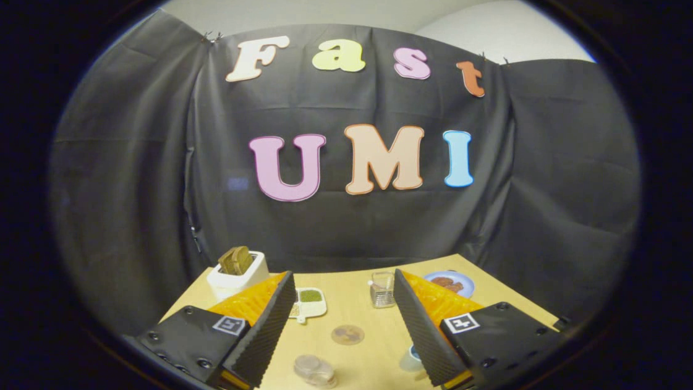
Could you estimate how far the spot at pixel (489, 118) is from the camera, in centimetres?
84.6 cm
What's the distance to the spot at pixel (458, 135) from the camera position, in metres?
0.828 m
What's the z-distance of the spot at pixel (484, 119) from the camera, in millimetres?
844 mm
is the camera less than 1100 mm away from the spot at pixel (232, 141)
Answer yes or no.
yes
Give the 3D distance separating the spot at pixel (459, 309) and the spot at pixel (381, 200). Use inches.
29.2 in
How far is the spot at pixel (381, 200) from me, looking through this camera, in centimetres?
81.1 cm
